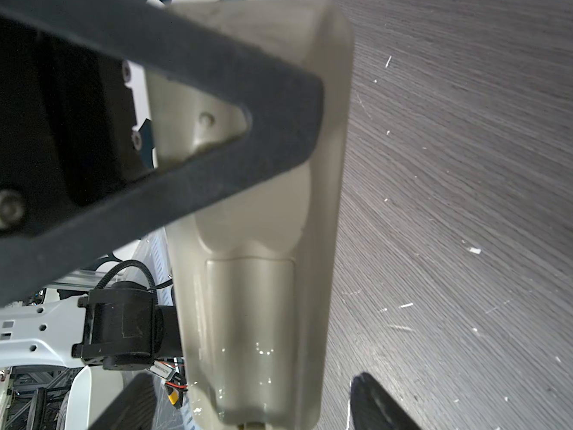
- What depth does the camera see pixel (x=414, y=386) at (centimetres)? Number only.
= 21.1
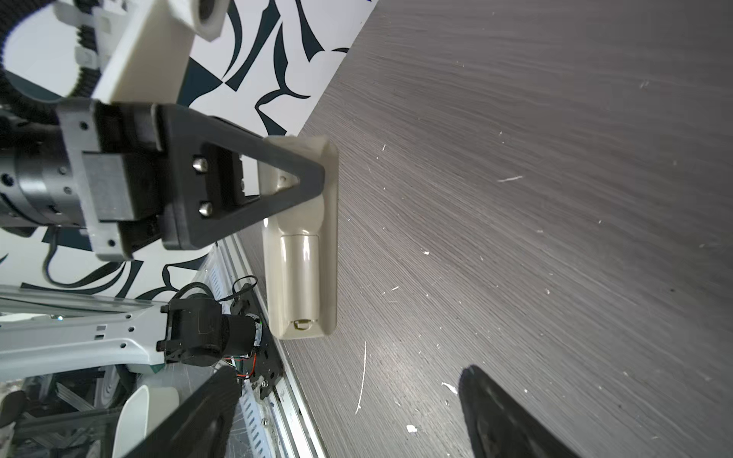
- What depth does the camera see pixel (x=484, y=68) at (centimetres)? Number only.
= 33.2
